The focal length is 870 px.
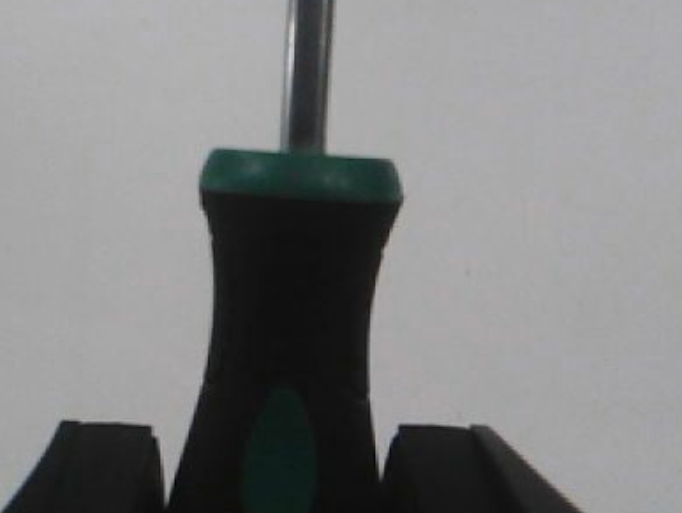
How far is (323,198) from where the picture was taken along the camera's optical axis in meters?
0.098

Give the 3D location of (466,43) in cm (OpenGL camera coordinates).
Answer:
(4.5, 7.7, -32.0)

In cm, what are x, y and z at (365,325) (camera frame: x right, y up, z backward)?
(0.3, -0.8, -10.6)

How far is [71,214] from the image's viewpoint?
326 mm

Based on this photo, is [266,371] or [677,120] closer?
[266,371]

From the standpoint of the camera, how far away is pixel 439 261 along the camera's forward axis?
1.016ft

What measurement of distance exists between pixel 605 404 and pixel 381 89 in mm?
134

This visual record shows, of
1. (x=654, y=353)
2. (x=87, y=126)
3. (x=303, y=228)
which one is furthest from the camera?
(x=87, y=126)

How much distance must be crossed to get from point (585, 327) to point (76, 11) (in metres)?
0.225

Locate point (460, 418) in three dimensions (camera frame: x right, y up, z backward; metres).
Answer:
(0.040, -0.055, -0.300)

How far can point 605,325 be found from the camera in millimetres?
301

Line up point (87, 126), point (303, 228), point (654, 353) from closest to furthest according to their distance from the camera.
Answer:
point (303, 228)
point (654, 353)
point (87, 126)

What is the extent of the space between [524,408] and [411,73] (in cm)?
12.5

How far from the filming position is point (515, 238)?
0.308 meters

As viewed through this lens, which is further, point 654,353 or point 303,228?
point 654,353

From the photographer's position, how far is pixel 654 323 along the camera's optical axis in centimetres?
30.0

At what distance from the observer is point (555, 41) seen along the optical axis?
1.039 feet

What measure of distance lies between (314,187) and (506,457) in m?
0.037

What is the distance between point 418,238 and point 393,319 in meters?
0.030

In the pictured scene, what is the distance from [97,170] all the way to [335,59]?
9.9 centimetres

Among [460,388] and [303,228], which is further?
[460,388]

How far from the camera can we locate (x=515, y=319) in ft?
0.996

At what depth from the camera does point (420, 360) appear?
305 mm
